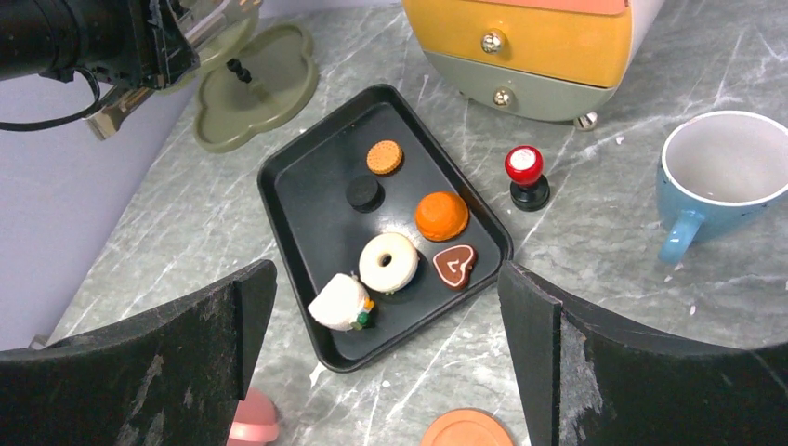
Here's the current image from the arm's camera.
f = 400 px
1. Lateral offset, tool tip to the black tray at (307, 204)?
a) left 0.126 m
b) right 0.126 m
a)
2. Is the blue cup at (734, 218) right of the gripper or left of it?
a) right
b) left
a)
3. how far forward along the gripper's axis is the black tray at (307, 204) relative to the finger tips
a) 0.145 m
b) 0.296 m
b)
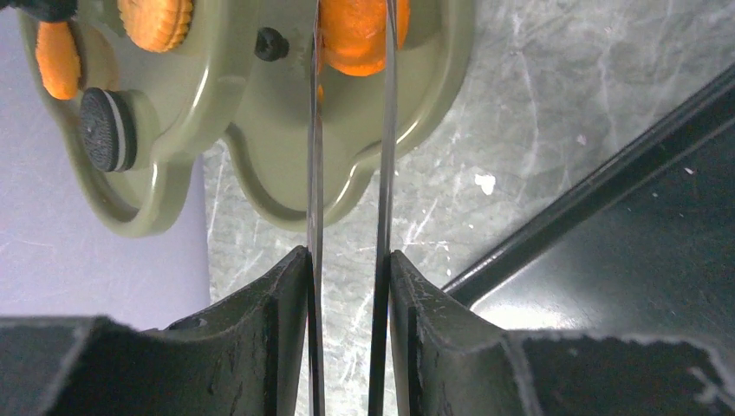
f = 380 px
4. Lateral offset, tool tip to the orange pastry at (346, 43) in meters?
Left 0.003 m
5. Is the black sandwich cookie at (108, 130) right of the gripper or left of it?
a) right
b) left
b)
6. how far forward along the gripper's axis is the black sandwich cookie at (108, 130) relative to the finger tips
a) 0.200 m
b) 0.122 m
c) 0.046 m
d) 0.075 m
d)
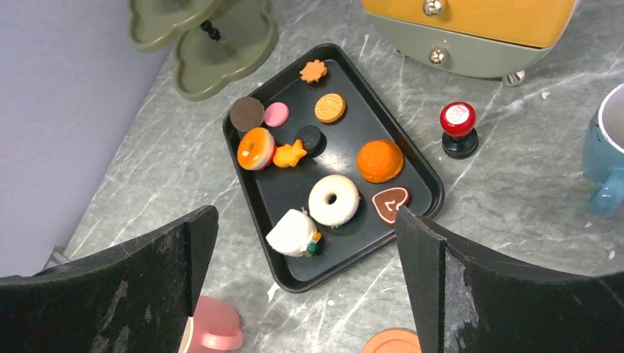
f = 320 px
7. Lateral offset, tool tip to the blue cup at (607, 147)?
a) right 0.239 m
b) left 0.239 m
a)
8. how far forward along the gripper's axis is the blue cup at (607, 147) relative to the finger tips
a) 0.027 m
b) 0.052 m
c) 0.100 m
d) 0.014 m
c)
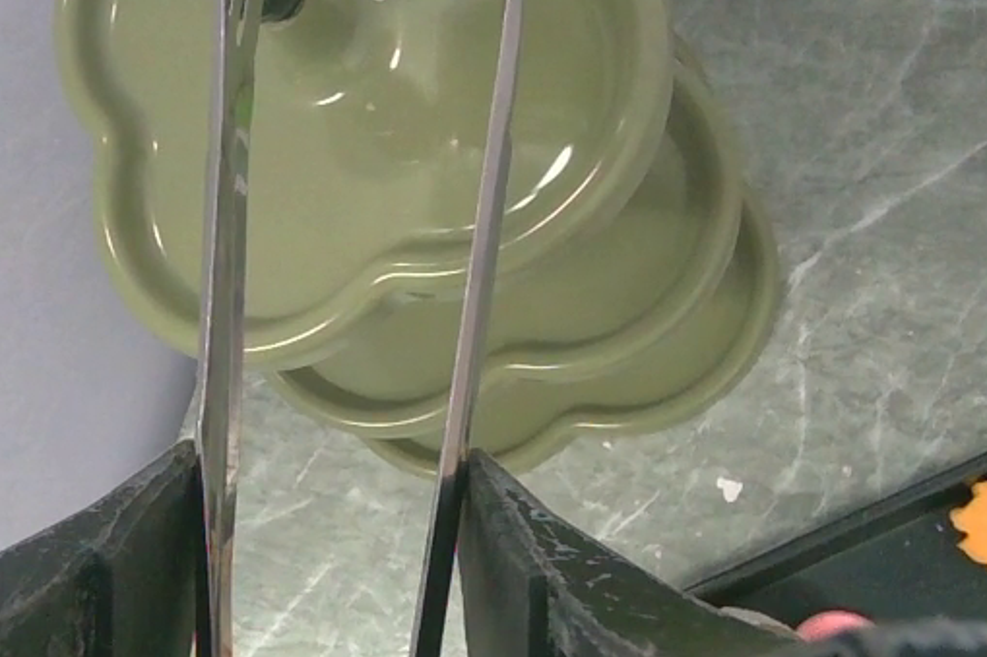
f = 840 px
9. Lateral offset, tool tip to the olive-green stand at (423, 177) in meters?
Right 0.020 m
10. how far forward along the gripper's axis is the olive-green stand at (423, 177) relative to the finger tips
a) 0.059 m
b) 0.106 m
b)
